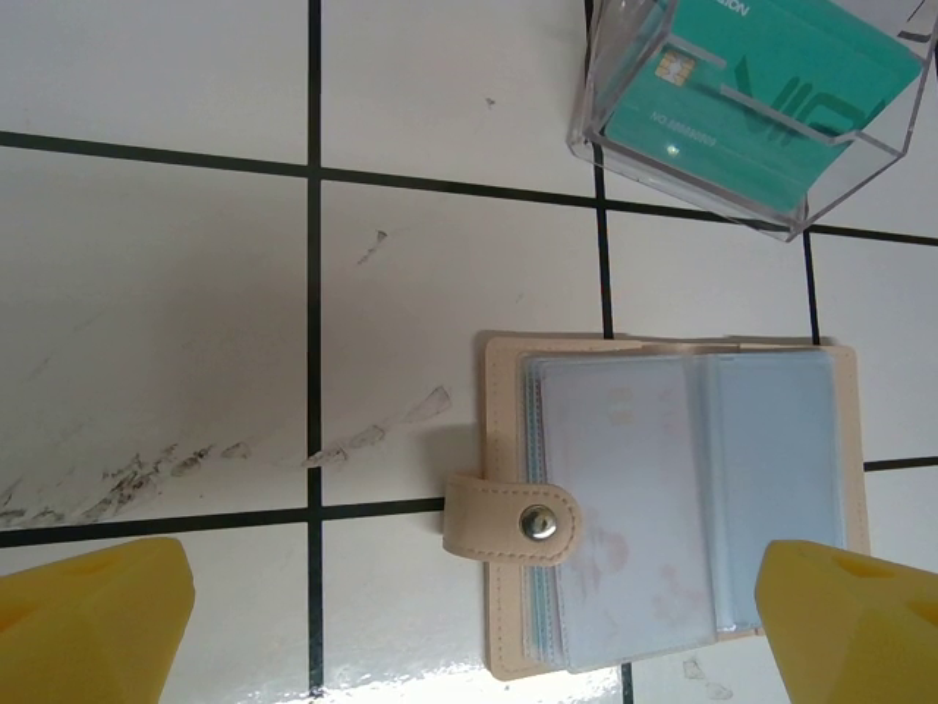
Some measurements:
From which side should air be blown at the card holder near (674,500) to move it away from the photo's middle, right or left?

Left

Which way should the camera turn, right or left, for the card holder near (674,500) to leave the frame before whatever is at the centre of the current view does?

Left

